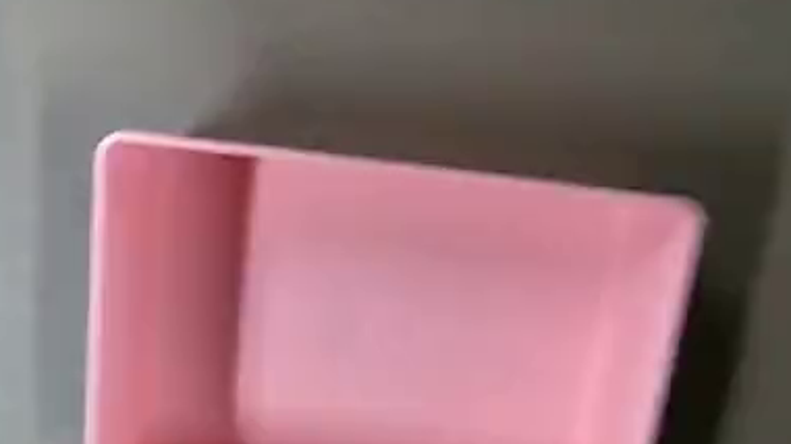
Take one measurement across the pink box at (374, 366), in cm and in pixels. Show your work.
Real size ≈ 32.6 cm
Edge pixels: (89, 332), (660, 402)
Size in pixels = √((660 − 89)² + (402 − 332)²) = 575 px
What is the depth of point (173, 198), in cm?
50.1
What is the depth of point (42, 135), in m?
0.526
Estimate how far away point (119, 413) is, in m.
0.483
